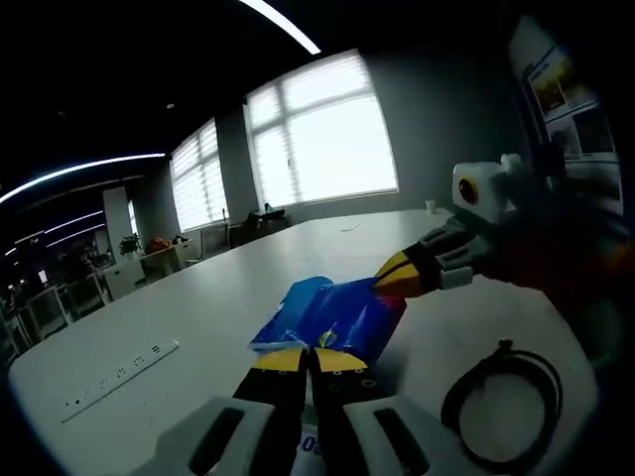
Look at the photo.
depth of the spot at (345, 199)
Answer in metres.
About 2.294 metres.
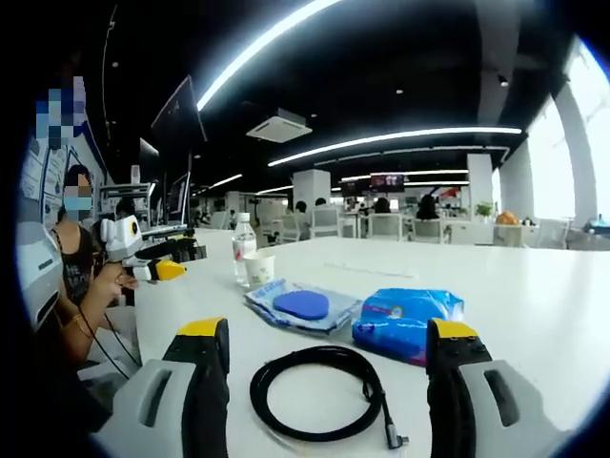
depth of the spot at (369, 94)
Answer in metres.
About 2.584 metres.
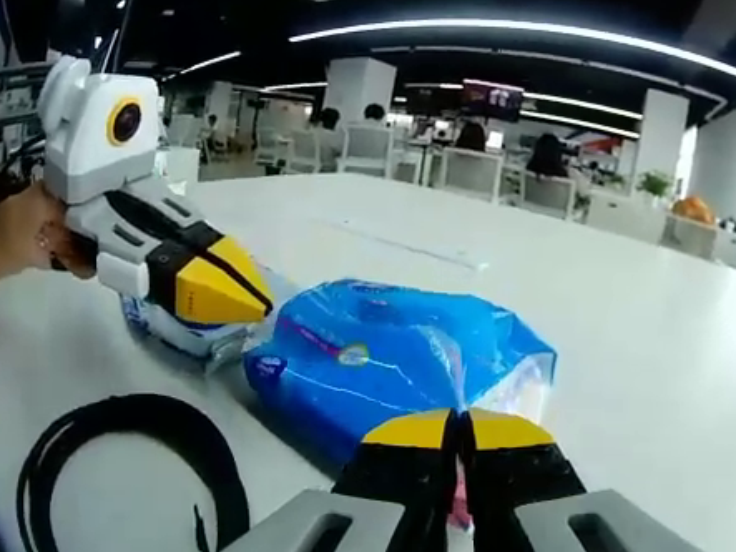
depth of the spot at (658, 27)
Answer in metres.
About 1.969 metres.
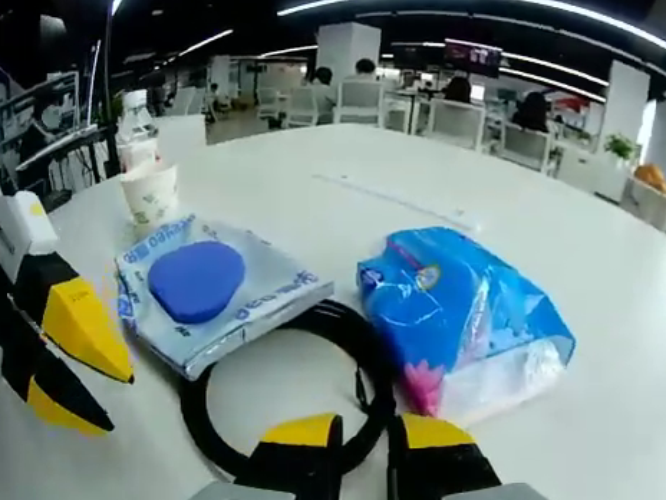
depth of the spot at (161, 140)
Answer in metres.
About 1.797 metres.
